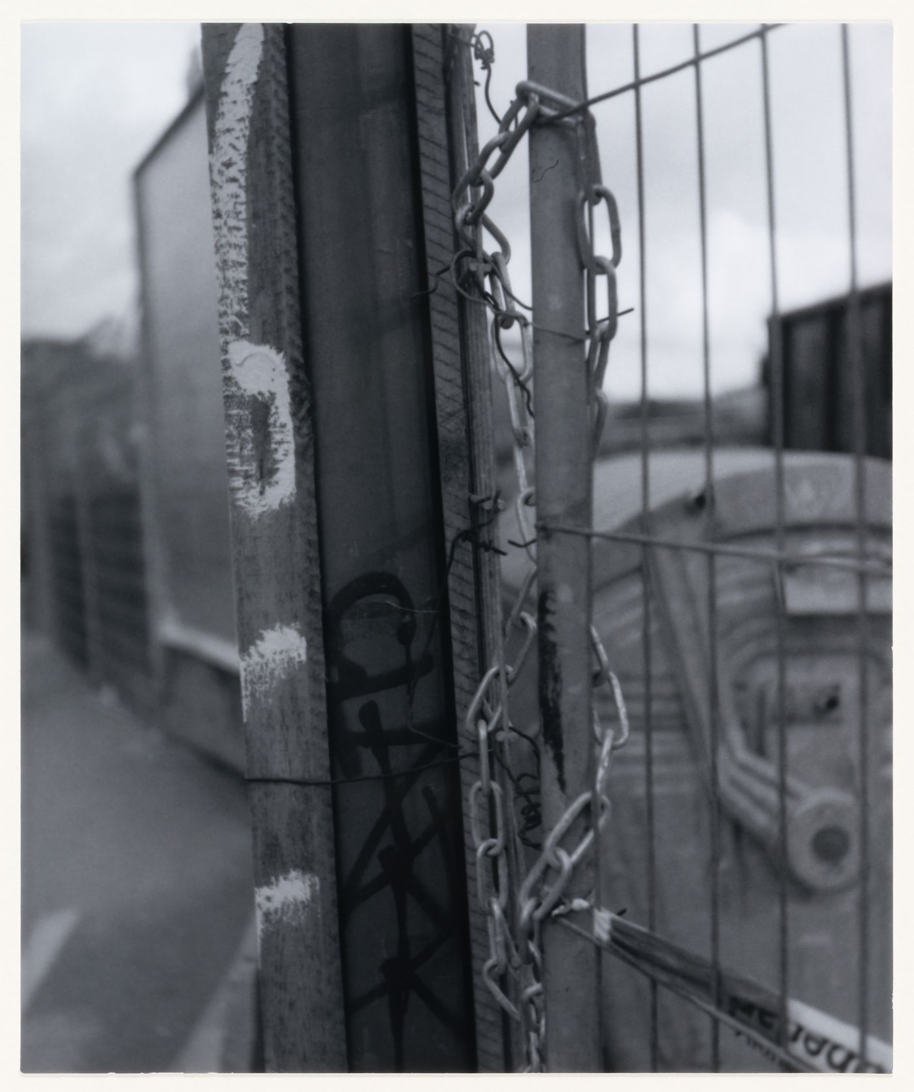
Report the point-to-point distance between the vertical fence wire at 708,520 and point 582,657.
approximately 0.17 m

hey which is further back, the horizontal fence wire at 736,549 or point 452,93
point 452,93

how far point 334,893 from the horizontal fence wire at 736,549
approximately 0.56 m

